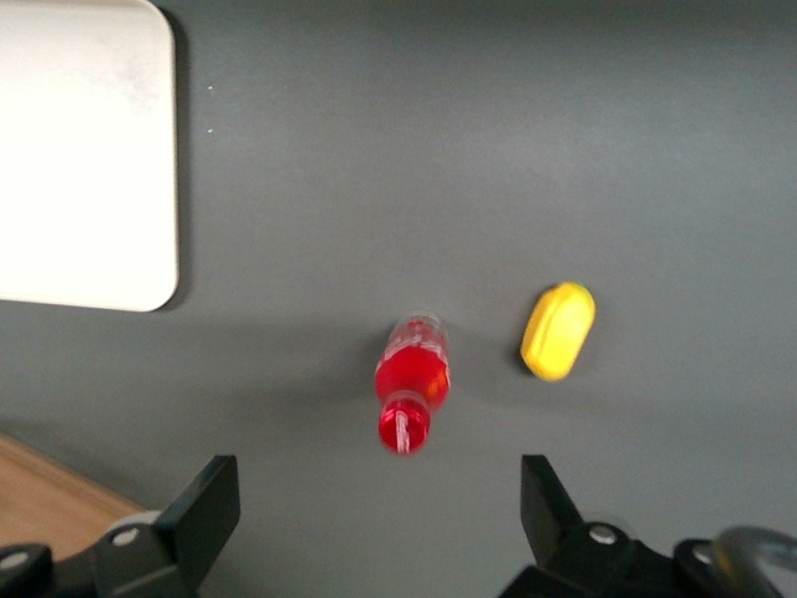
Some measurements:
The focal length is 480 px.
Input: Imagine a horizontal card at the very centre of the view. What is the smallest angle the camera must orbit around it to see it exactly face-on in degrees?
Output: around 11 deg
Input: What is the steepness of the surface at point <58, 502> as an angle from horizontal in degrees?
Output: around 87 deg
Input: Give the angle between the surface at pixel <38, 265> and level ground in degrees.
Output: around 0 deg
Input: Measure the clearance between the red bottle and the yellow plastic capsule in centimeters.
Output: around 6.2cm
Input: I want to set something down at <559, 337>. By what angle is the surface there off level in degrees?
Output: around 11 deg
